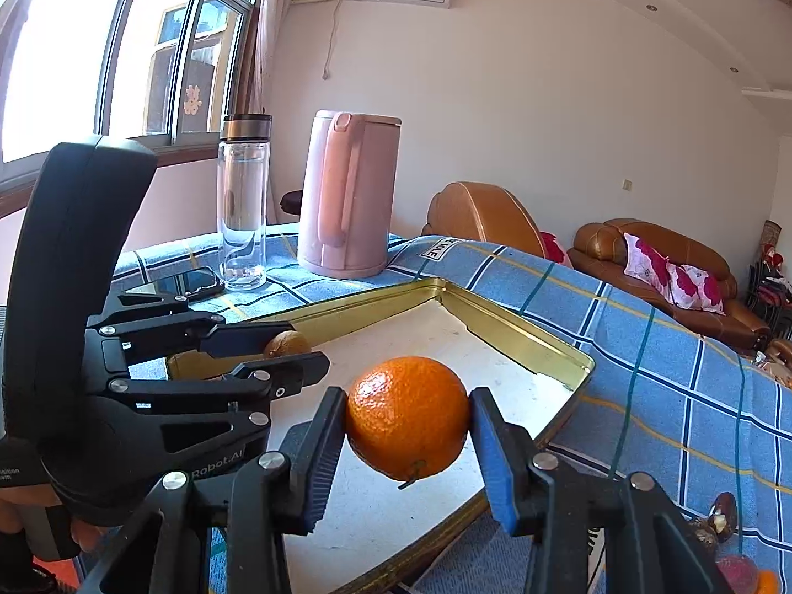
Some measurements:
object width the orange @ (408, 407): 1.5 inches.
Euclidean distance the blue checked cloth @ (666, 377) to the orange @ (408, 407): 13.7 inches.
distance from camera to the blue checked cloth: 11.3 inches.
